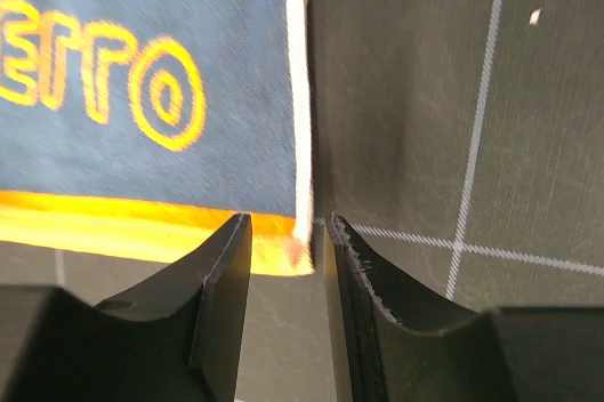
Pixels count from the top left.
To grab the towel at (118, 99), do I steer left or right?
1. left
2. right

1

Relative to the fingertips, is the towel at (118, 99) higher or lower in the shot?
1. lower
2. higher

2

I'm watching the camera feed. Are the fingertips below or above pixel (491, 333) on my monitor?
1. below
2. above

2

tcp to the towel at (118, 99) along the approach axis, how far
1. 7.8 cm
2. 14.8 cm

1

